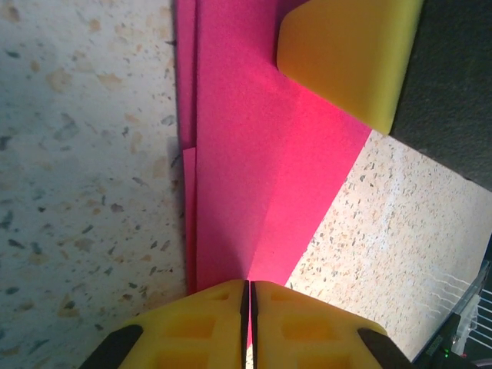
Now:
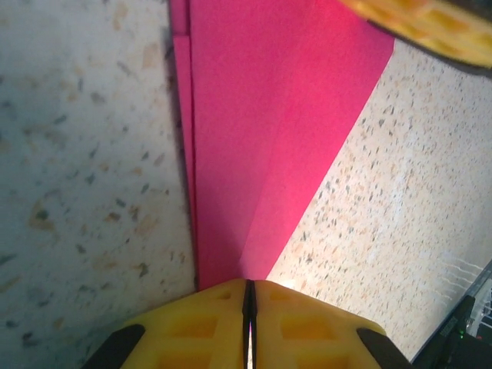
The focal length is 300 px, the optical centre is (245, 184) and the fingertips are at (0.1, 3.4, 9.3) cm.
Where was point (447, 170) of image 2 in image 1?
[427, 205]
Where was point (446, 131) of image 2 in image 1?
[425, 173]
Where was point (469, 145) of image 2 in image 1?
[449, 180]
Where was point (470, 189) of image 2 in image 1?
[451, 218]
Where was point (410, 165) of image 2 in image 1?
[391, 208]
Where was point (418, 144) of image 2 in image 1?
[398, 189]
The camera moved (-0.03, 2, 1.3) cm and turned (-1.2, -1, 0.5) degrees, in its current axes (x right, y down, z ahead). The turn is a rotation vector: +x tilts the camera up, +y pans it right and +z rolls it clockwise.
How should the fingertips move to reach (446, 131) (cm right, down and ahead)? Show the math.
In image 1: (425, 173)
Lens distortion: small
With the camera's turn undone = (425, 173) rotated by (1.2, 1, -0.5) degrees = (432, 165)
Shift in y = 165 − 131 = 34 px
Pixels from centre = 165 − 184 = -19 px
Depth = (focal length × move down − pixels from centre × move ahead) ÷ shift = (300 × 2 − (-19) × 1.3) ÷ 34 = (600 − (-24.7)) ÷ 34 = 624.7 ÷ 34 = 18.4 cm
Right of the camera = (x − centre x) × depth ÷ focal length = (446 − 245) × 18.4 ÷ 300 = 12.3 cm
Down from the camera = (y − centre y) × depth ÷ focal length = (131 − 184) × 18.4 ÷ 300 = -3.3 cm
From the fingertips = (right, down, depth) − fingertips = (12.3, -3.3, 18.4) − (0.1, 3.4, 9.3) = (12.2, -6.7, 9.1) cm
Would closing now pinch that exact spot? no
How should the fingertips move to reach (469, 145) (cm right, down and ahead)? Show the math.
In image 1: (449, 180)
Lens distortion: small
With the camera's turn undone = (449, 180) rotated by (1.2, 1, -0.5) degrees = (457, 172)
Shift in y = 172 − 145 = 27 px
Pixels from centre = 172 − 184 = -12 px
Depth = (focal length × move down − pixels from centre × move ahead) ÷ shift = (300 × 2 − (-12) × 1.3) ÷ 27 = (600 − (-15.6)) ÷ 27 = 615.6 ÷ 27 = 22.8 cm
Right of the camera ≈ 17.2 cm
Down from the camera ≈ -3.0 cm
From the fingertips = (right, down, depth) − fingertips = (17.2, -3.0, 22.8) − (0.1, 3.4, 9.3) = (17.1, -6.4, 13.5) cm
Would closing now pinch that exact spot? no
